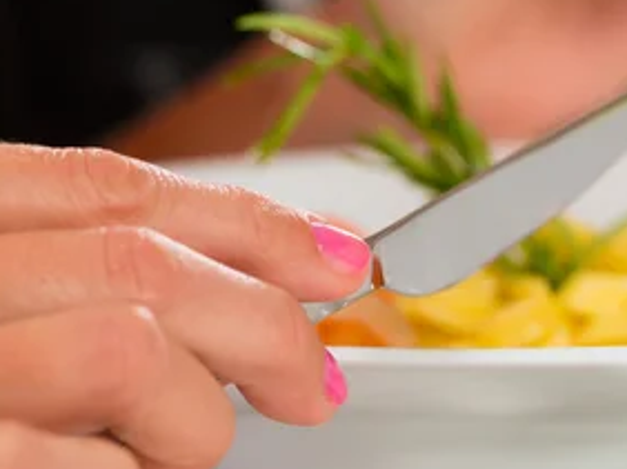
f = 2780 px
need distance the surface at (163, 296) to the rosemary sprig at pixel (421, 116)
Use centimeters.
Roughly 22.3 cm

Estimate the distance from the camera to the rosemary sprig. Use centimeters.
Roughly 69.2 cm

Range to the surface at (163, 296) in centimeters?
Roughly 47.7 cm

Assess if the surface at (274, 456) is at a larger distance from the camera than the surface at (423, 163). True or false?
False

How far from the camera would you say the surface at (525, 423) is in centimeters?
Roughly 54.5 cm

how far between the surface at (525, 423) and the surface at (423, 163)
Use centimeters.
Roughly 15.7 cm

